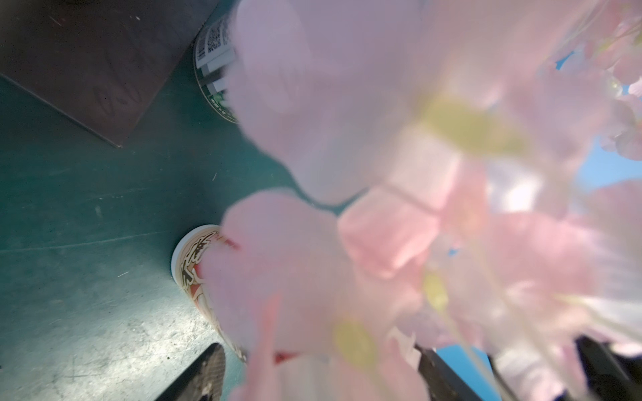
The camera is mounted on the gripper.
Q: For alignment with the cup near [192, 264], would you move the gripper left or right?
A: Left.
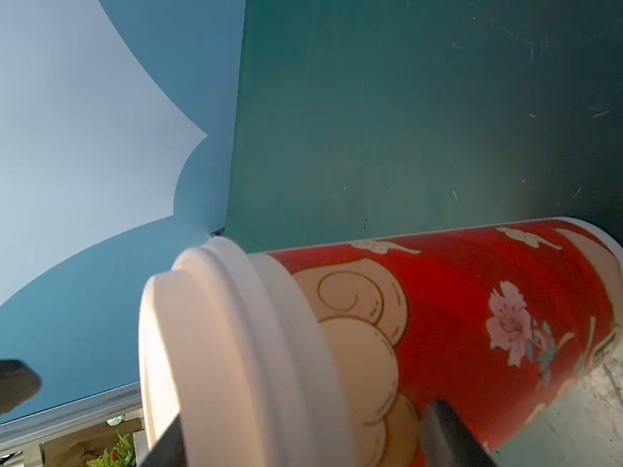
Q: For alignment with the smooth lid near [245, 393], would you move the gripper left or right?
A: Left.
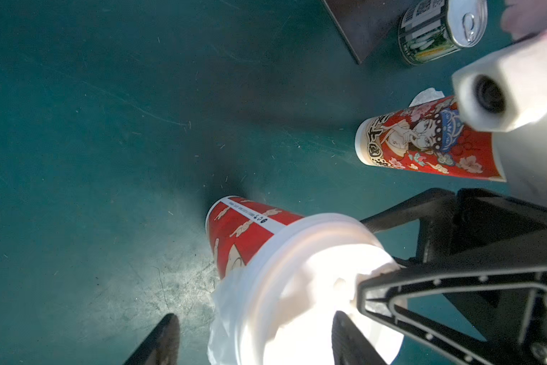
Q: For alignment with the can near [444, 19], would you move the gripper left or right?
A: Right.
